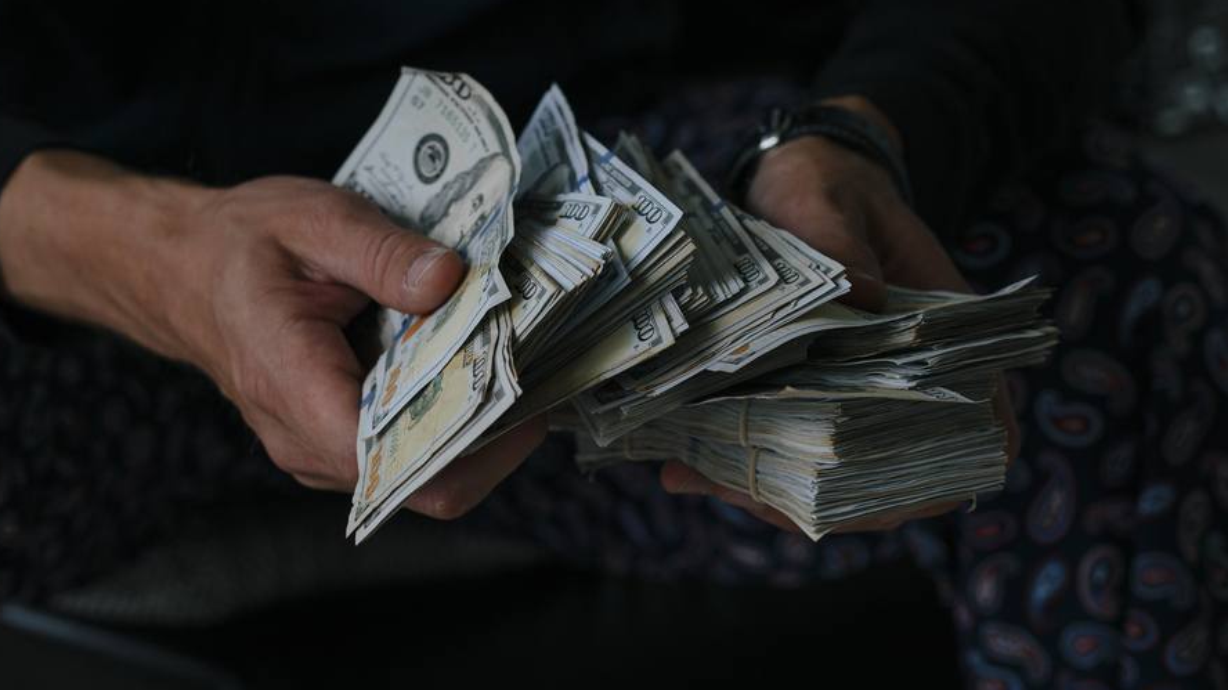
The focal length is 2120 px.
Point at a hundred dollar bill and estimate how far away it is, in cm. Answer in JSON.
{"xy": [445, 202], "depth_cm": 70.0}
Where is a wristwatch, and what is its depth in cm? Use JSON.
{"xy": [820, 127], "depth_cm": 74.5}
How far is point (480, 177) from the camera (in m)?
0.685
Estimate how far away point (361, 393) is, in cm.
65.7
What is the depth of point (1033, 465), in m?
0.821
